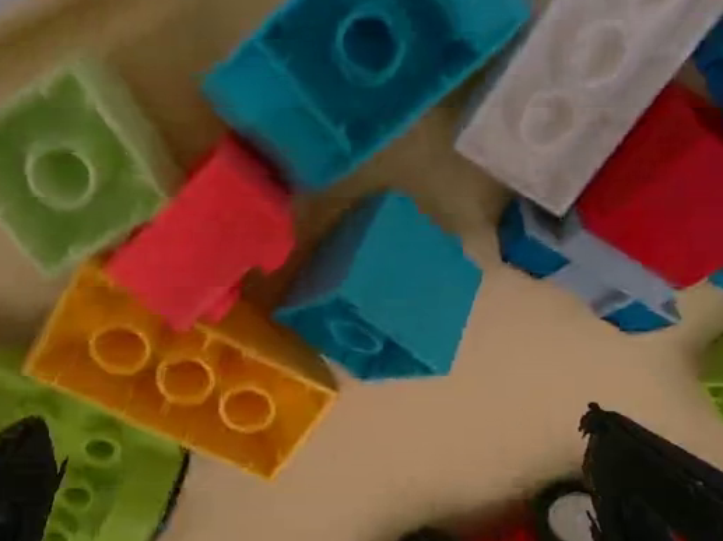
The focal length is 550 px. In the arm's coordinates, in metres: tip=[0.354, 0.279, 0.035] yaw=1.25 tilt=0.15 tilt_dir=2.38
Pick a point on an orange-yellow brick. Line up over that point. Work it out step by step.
Orange-yellow brick: pixel (186, 385)
Going straight down, the gripper lands at: (310, 342)
Error right in the picture ≈ -0.029 m
Error up in the picture ≈ -0.008 m
Picture right, in the arm's axes = (cos(yaw), sin(yaw)) = (cos(1.25), sin(1.25)) = (0.315, 0.949)
Picture up, in the arm's axes = (-sin(yaw), cos(yaw)) = (-0.949, 0.315)
Move = error right × picture right + error up × picture up = -0.029 × (0.315, 0.949) + (-0.008) × (-0.949, 0.315) = (-0.002, -0.030) m
Target = tip + move = (0.354, 0.279) + (-0.002, -0.030) = (0.352, 0.249) m
Distance to move = √((-0.002)² + (-0.030)²) = 0.030 m
Lined up before moving (within 0.02 m)? 0.030 ≥ 0.02, so no
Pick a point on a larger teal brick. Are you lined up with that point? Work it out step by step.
Larger teal brick: pixel (367, 42)
Going straight down, the gripper lands at: (310, 342)
Error right in the picture ≈ 0.010 m
Error up in the picture ≈ 0.067 m
Picture right, in the arm's axes = (cos(yaw), sin(yaw)) = (cos(1.25), sin(1.25)) = (0.315, 0.949)
Picture up, in the arm's axes = (-sin(yaw), cos(yaw)) = (-0.949, 0.315)
Move = error right × picture right + error up × picture up = 0.010 × (0.315, 0.949) + 0.067 × (-0.949, 0.315) = (-0.060, 0.031) m
Target = tip + move = (0.354, 0.279) + (-0.060, 0.031) = (0.294, 0.310) m
Distance to move = √((-0.060)² + 0.031²) = 0.068 m
Lined up (within 0.02 m)? 0.068 ≥ 0.02, so no
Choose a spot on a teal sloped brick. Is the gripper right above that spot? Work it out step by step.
Teal sloped brick: pixel (383, 287)
Going straight down, the gripper lands at: (310, 342)
Error right in the picture ≈ 0.015 m
Error up in the picture ≈ 0.019 m
Picture right, in the arm's axes = (cos(yaw), sin(yaw)) = (cos(1.25), sin(1.25)) = (0.315, 0.949)
Picture up, in the arm's axes = (-sin(yaw), cos(yaw)) = (-0.949, 0.315)
Move = error right × picture right + error up × picture up = 0.015 × (0.315, 0.949) + 0.019 × (-0.949, 0.315) = (-0.013, 0.020) m
Target = tip + move = (0.354, 0.279) + (-0.013, 0.020) = (0.341, 0.299) m
Distance to move = √((-0.013)² + 0.020²) = 0.024 m
Lined up (within 0.02 m)? 0.024 ≥ 0.02, so no
